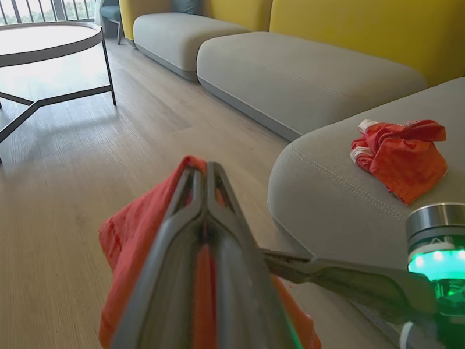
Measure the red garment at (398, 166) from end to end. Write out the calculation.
True span ~ 13.5 cm
Edge pixels: (398, 124), (398, 197)
Apparent span = 197 - 124 = 73 px
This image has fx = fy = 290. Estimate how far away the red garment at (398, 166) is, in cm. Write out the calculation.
Depth = focal length * true span / apparent span = 290 * 13.5 / 73 = 53.6 cm
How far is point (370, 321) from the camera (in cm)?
65.5
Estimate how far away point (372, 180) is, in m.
0.572
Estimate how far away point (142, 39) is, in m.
2.545
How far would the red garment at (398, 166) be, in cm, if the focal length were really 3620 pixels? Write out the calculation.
Depth = focal length * true span / apparent span = 3620 * 13.5 / 73 = 669.5 cm
